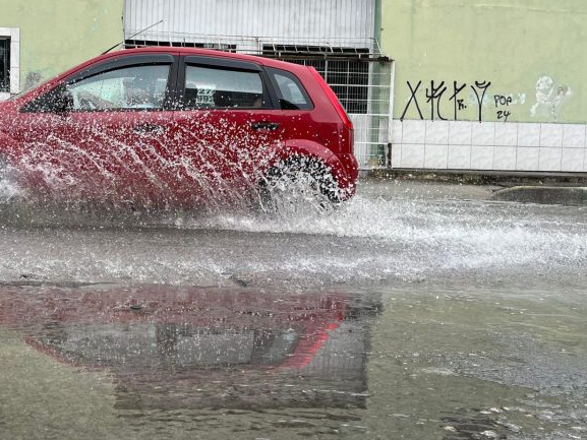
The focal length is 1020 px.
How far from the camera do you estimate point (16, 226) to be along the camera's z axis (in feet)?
27.4

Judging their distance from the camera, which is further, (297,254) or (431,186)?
(431,186)

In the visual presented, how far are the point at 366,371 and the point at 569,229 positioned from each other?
22.2 feet

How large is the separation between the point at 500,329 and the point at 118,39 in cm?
1388

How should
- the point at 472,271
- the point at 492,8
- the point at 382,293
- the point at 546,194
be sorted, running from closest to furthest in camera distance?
the point at 382,293
the point at 472,271
the point at 546,194
the point at 492,8

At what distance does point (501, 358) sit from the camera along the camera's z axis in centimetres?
446

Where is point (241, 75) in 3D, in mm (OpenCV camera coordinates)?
(-480, -1327, 9379)

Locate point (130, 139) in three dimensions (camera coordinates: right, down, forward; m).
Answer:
(-1.42, -0.70, 8.78)

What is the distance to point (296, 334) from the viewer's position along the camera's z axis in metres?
4.71

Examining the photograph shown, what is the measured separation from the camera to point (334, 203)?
9.41m

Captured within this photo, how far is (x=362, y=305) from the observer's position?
553 centimetres

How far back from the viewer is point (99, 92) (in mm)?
8966

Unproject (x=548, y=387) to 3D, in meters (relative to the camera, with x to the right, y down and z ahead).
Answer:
(0.97, 0.65, 4.04)

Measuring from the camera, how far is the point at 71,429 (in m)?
3.20

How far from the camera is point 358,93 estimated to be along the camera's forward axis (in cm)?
1960

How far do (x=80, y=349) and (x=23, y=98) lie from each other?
5146 mm

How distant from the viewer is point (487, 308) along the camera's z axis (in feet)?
18.5

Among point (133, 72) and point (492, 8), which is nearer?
point (133, 72)

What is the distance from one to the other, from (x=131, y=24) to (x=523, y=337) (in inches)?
589

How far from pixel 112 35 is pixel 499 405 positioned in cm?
1509

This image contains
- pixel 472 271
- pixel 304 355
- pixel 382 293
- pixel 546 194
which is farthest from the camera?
pixel 546 194

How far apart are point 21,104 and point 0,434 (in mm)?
6107

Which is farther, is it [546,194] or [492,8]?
[492,8]
